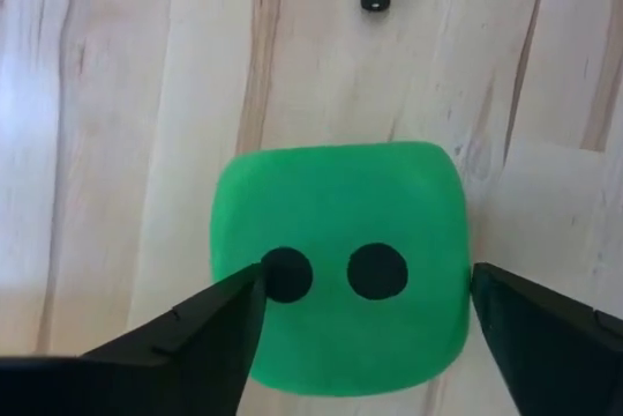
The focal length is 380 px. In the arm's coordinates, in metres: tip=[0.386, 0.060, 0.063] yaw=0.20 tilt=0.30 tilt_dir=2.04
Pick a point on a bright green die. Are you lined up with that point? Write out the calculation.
Bright green die: pixel (340, 272)
Spot straight below the gripper: (372, 276)
Offset right in the picture: about -0.009 m
Offset up in the picture: about 0.002 m
Picture right, in the arm's axes = (cos(yaw), sin(yaw)) = (cos(0.20), sin(0.20)) = (0.980, 0.199)
Picture up, in the arm's axes = (-sin(yaw), cos(yaw)) = (-0.199, 0.980)
Move = offset right * picture right + offset up * picture up = -0.009 * (0.980, 0.199) + 0.002 * (-0.199, 0.980) = (-0.009, 0.000) m
Goal = tip + move = (0.386, 0.060) + (-0.009, 0.000) = (0.377, 0.060) m
Length of the move = sqrt((-0.009)^2 + 0.000^2) = 0.009 m
Lined up (within 0.02 m)? 0.009 < 0.02, so yes
